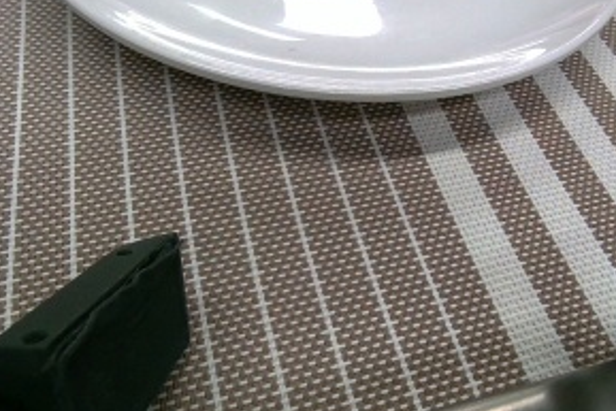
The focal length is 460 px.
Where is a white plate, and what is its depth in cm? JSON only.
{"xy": [333, 35], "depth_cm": 14.3}
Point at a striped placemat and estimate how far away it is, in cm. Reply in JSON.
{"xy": [408, 233], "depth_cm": 11.4}
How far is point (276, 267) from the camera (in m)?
0.11
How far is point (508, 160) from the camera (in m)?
0.13
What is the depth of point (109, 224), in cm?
10.8
